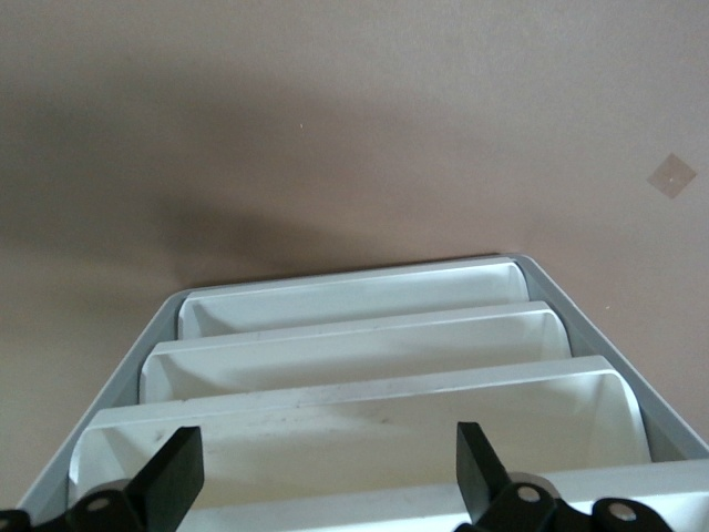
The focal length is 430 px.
Which of the drawer @ (355, 439) and the spot at pixel (474, 109) is the camera farther from? spot at pixel (474, 109)
So how far away from us is the spot at pixel (520, 104) in this picture? Answer in centimeters. Just the number. 29
the spot at pixel (585, 112) further than 40 centimeters from cam
Write 1 for yes and 0 for no. 0
distance from camera to the spot at pixel (603, 187)? Answer in centimeters. Just the number. 32
